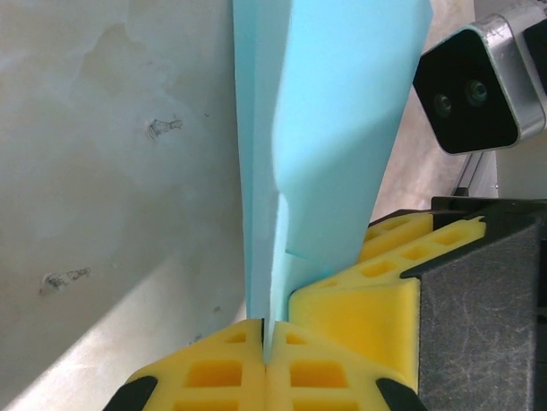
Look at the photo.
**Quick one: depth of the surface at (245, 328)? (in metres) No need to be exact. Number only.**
0.08

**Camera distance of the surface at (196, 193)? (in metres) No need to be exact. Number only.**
0.13

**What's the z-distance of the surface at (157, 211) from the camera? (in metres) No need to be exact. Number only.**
0.11

